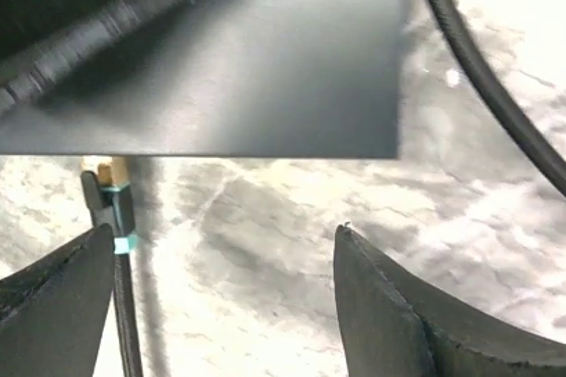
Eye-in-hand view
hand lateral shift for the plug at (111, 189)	1.3 in left
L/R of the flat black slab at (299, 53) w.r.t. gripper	right
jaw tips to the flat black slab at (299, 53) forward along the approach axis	1.0 in
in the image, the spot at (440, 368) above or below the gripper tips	below
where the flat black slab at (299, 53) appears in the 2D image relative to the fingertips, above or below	above
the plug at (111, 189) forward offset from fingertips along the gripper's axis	0.8 in
